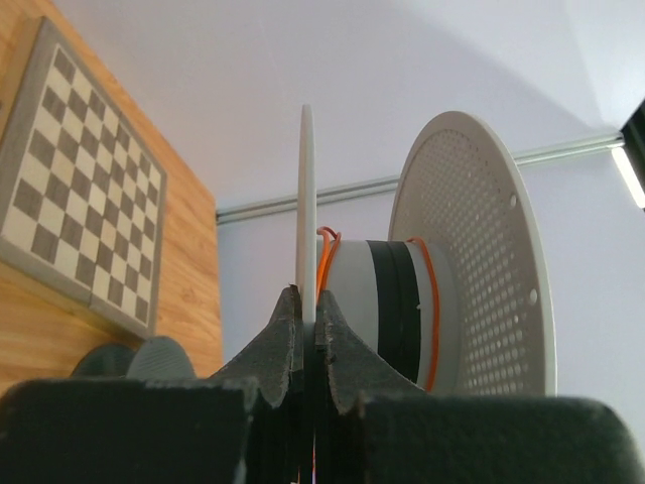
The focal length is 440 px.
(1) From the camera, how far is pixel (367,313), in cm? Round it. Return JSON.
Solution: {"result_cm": 17}
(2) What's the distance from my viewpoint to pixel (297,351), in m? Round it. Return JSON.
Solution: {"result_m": 0.09}
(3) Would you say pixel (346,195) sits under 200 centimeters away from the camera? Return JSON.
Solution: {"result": true}
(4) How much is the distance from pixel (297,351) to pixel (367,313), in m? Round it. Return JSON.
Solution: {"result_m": 0.08}
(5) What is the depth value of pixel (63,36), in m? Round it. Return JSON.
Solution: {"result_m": 0.49}
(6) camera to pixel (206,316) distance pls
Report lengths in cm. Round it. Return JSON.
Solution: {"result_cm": 83}
